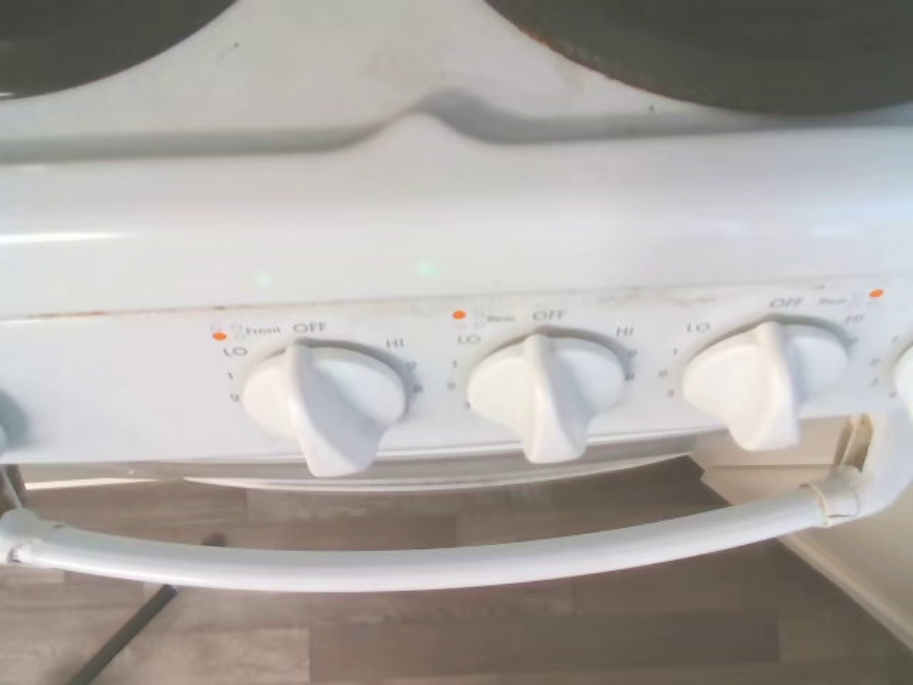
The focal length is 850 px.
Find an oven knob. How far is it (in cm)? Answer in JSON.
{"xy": [331, 398], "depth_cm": 25.6}
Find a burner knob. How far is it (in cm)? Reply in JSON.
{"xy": [752, 381], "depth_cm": 26.1}
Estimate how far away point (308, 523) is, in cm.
111.6
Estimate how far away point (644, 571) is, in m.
1.113
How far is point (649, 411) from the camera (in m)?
0.300
